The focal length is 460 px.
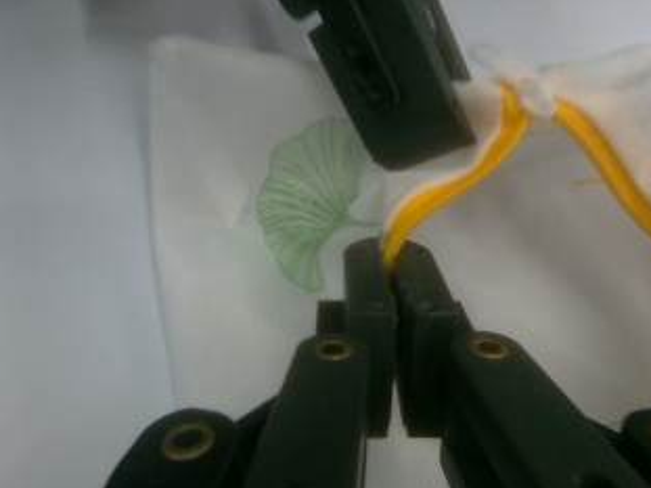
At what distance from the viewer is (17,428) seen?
0.371ft

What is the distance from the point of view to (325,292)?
129 mm

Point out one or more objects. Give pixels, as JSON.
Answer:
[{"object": "yellow zipper tape", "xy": [442, 200]}]

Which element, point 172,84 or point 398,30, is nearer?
point 398,30

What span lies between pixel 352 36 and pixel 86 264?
0.10 metres

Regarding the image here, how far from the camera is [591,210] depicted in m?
0.14

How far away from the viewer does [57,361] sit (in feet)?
0.39

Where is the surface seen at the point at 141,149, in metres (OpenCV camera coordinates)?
(-0.058, -0.030, 0.146)

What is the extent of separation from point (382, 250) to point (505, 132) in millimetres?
35

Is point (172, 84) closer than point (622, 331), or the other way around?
point (622, 331)

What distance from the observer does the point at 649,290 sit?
0.13 metres

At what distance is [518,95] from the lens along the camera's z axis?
8.9 cm

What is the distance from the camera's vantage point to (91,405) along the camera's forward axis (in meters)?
0.12

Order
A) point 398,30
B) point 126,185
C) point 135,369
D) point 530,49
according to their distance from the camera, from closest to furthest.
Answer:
1. point 398,30
2. point 135,369
3. point 126,185
4. point 530,49

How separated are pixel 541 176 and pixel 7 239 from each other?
165 millimetres

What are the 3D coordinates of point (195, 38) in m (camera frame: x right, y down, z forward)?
(-0.047, -0.074, 0.166)

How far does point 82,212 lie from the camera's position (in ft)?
0.45
